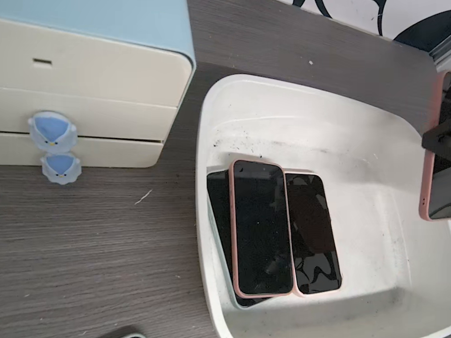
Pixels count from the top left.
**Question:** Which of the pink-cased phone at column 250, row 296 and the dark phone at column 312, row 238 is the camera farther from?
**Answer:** The dark phone

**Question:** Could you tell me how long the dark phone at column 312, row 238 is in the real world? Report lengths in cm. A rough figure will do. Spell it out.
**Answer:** Fourteen centimetres

